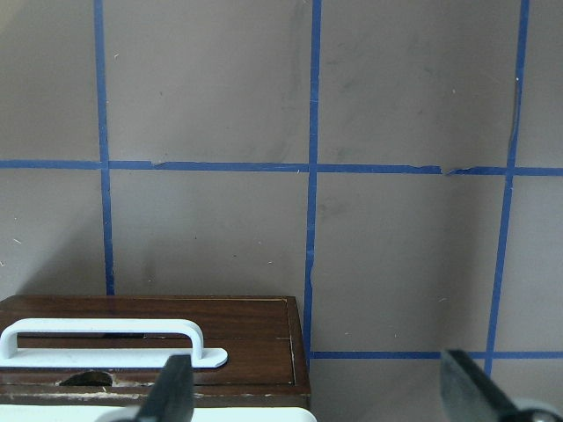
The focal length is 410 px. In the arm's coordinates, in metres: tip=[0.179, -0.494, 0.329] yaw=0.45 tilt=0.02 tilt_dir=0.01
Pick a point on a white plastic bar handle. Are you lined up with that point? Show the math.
White plastic bar handle: pixel (12, 356)
Going straight down, the gripper lands at: (291, 230)
Offset right in the picture ≈ -0.243 m
Offset up in the picture ≈ -0.079 m
Picture right, in the arm's axes = (cos(yaw), sin(yaw)) = (cos(0.45), sin(0.45)) = (0.900, 0.435)
Picture up, in the arm's axes = (-sin(yaw), cos(yaw)) = (-0.435, 0.900)
Move = offset right · picture right + offset up · picture up = -0.243 · (0.900, 0.435) + (-0.079) · (-0.435, 0.900) = (-0.184, -0.177) m
New position = tip + move = (0.179, -0.494) + (-0.184, -0.177) = (-0.005, -0.671) m
Length of the move = √((-0.184)² + (-0.177)²) = 0.255 m
Lined up (within 0.02 m)? 0.255 ≥ 0.02, so no
